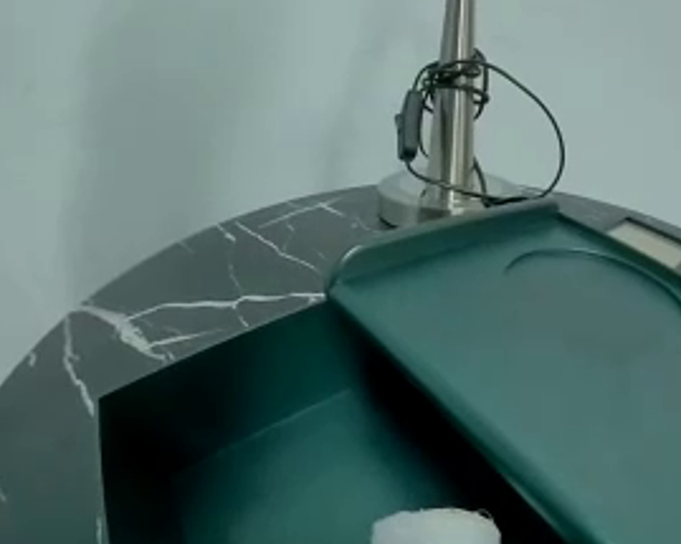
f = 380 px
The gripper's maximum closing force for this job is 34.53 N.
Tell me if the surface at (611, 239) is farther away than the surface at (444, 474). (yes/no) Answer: Yes.
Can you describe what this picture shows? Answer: A round, dark marble-patterned table against a pale wall holds a dark green open box, a green tray and a metal stand with a black cord wrapped around it, with something white and fluffy at the bottom edge.
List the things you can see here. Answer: Table, green open box, green tray, metal stand, black cord with switch, white fluffy item, wall
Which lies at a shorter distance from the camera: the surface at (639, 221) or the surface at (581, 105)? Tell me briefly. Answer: The surface at (639, 221), it seems.
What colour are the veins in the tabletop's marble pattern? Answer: The veins are white.
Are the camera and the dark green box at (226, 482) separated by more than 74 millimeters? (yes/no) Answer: Yes.
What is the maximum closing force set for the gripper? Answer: 34.53 N
